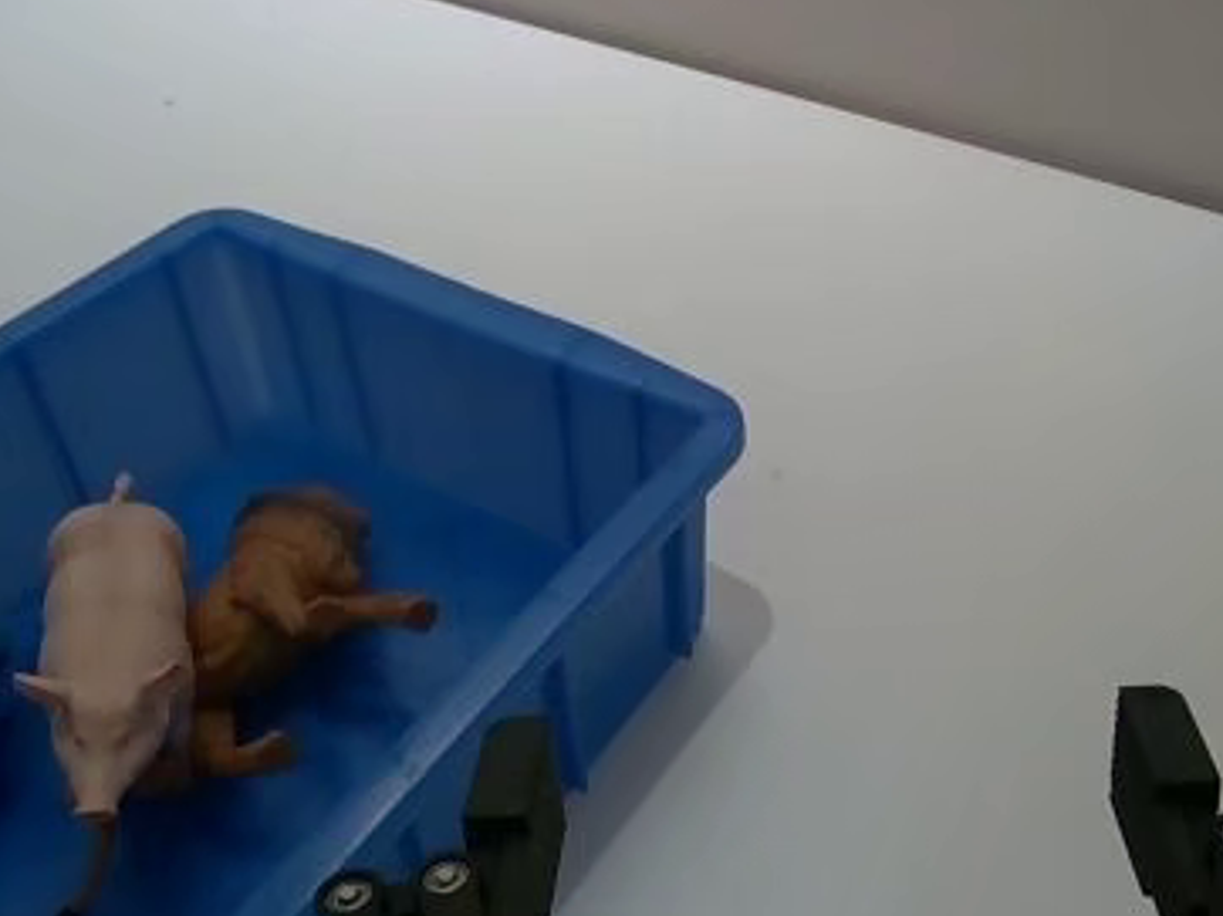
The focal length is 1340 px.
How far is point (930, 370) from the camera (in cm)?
44.8
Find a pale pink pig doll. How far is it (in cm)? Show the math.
Pixel: (116, 670)
Opposite edges: (104, 505), (104, 883)
Apparent size = 883 - 505 = 378 px
True size ~ 8.2 cm
Distance from the camera = focal length * true size / apparent size = 1340 * 8.2 / 378 = 29.1 cm
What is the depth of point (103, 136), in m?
0.54
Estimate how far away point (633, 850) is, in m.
0.31
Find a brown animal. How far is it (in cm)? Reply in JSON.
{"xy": [288, 593], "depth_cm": 31.5}
